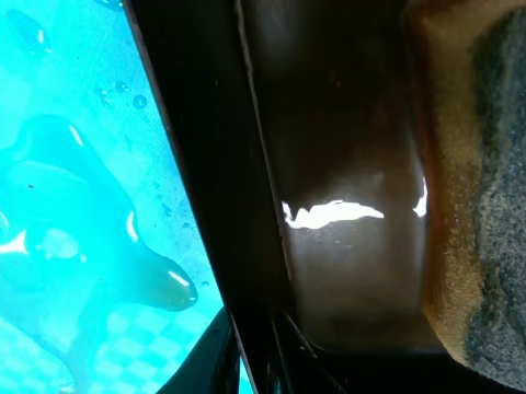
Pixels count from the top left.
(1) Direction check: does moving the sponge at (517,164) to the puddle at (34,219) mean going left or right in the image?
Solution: left
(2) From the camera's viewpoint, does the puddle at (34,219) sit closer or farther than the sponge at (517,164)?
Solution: farther
